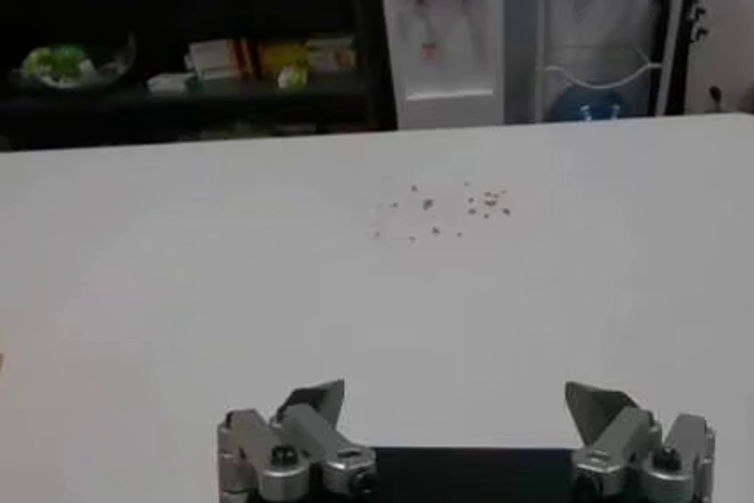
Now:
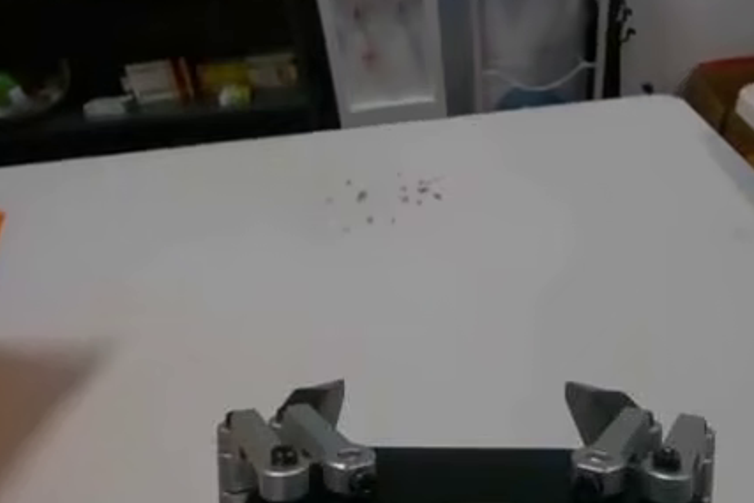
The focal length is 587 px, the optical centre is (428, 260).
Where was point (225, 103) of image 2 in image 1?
[283, 84]
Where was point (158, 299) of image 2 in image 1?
[214, 299]
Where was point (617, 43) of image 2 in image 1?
[686, 43]
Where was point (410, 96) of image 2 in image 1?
[468, 88]
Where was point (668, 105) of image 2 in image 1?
[750, 124]
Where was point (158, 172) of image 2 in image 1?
[219, 163]
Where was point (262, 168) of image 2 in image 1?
[322, 166]
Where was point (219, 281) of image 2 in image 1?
[276, 285]
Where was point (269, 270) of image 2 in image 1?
[326, 278]
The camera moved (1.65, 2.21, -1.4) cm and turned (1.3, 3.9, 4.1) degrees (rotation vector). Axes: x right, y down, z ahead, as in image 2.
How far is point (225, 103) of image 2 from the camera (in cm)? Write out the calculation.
Match in image 1: (283, 84)
Lens distortion: small
Corrected for the turn = (283, 84) rotated by (-1.3, -3.9, -4.1) degrees = (229, 107)
Parallax in x = 229 - 225 = 4 px, too small to triangulate
Estimated depth ≈ 166.7 cm
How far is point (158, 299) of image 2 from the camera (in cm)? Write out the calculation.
Match in image 1: (214, 299)
Lens distortion: small
Corrected for the turn = (214, 299) rotated by (-1.3, -3.9, -4.1) degrees = (171, 331)
Parallax in y = 331 - 299 = 32 px
Pixels from centre = 331 - 260 = 71 px
Depth = (focal length * move down - pixels from centre * move ahead) / parallax = (587 * 2.21 - 71 * (-1.4)) / 32 = (1297.27 - (-99.4)) / 32 = 1396.67 / 32 = 43.6 cm
